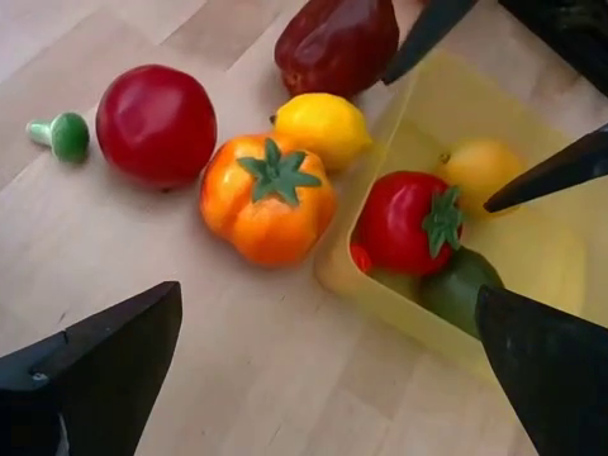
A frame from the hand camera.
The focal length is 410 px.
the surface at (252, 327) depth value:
26.0 cm.
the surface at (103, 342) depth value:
7.1 cm.
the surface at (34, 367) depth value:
5.8 cm.
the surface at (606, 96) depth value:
49.6 cm.
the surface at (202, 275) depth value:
25.7 cm.
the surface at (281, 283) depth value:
27.6 cm.
